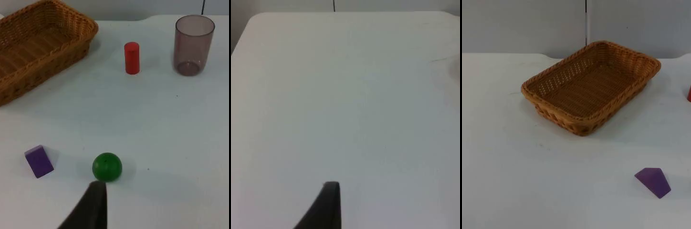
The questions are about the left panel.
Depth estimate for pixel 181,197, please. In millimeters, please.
409 mm.
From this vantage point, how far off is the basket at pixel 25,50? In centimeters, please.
66.5 cm or so.
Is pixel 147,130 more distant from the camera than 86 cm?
no
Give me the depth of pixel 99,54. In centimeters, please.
Approximately 65.1 cm.
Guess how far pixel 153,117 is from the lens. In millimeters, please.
Depth: 513 mm.
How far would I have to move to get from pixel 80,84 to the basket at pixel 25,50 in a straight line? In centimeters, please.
My estimate is 17.5 cm.
